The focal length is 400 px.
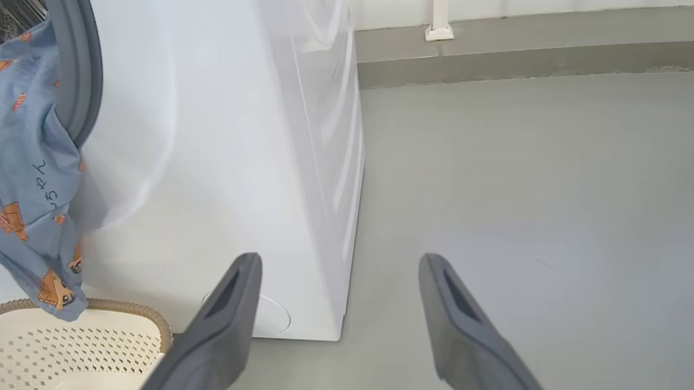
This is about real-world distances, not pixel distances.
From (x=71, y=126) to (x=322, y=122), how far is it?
0.221m

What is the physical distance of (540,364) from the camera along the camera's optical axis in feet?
1.497

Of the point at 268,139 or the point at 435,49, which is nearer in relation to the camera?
the point at 268,139

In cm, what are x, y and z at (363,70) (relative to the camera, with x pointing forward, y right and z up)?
(96.6, 3.9, 29.8)

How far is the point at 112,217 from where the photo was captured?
379mm

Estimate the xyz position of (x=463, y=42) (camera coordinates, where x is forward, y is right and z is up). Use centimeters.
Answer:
(98.1, 28.0, 36.9)

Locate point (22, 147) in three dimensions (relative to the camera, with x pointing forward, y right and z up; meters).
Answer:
(0.317, -0.274, 0.040)

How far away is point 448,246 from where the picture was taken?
60.1cm

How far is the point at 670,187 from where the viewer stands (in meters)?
0.636

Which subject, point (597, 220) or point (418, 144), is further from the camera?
point (418, 144)

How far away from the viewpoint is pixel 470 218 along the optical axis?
0.638 meters

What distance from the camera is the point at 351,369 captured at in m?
0.478

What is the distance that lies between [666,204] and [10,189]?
82.4 cm

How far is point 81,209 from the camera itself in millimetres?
385

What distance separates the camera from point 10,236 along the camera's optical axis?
349 millimetres

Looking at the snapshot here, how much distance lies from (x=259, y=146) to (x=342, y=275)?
252 millimetres

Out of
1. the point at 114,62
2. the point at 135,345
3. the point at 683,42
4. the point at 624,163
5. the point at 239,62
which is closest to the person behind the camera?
the point at 239,62

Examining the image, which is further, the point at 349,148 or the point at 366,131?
the point at 366,131

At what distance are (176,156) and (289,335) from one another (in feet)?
0.923

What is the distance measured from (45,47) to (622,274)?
732mm

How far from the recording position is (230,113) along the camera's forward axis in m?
0.284

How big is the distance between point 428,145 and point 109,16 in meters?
0.624

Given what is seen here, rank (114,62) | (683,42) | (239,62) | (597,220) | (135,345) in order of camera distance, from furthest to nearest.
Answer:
(683,42) → (597,220) → (135,345) → (114,62) → (239,62)
